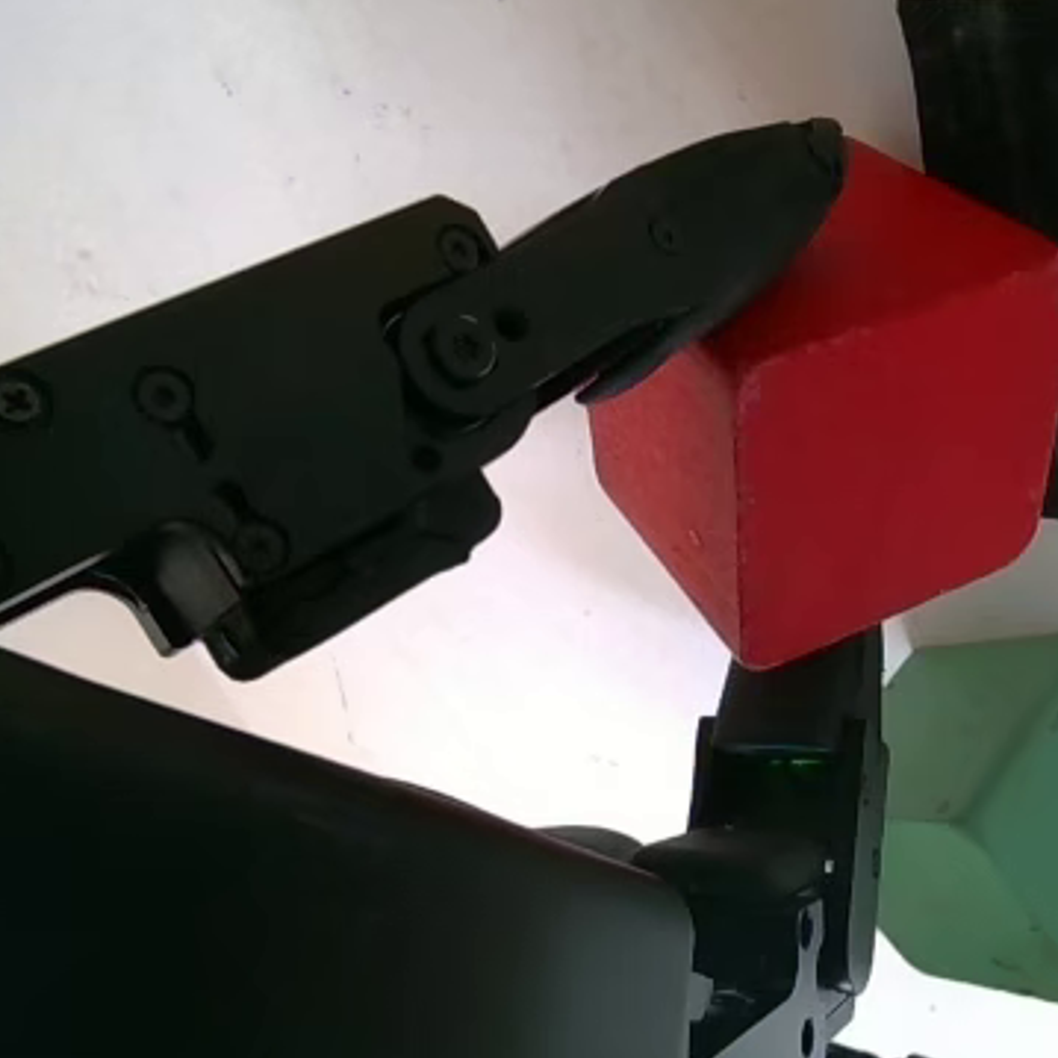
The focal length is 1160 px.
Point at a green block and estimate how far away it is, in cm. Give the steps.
Location: (1047, 814)
Edge pixels: (1039, 993), (1049, 637)
Apparent span = √((1049 − 1039)² + (993 − 637)²) = 356 px
Real span ≈ 6.6 cm
Distance = focal length × real span ÷ apparent span = 1160 × 6.6 ÷ 356 = 21.5 cm
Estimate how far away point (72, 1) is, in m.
0.295
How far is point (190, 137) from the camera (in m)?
0.302
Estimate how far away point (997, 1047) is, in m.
0.346
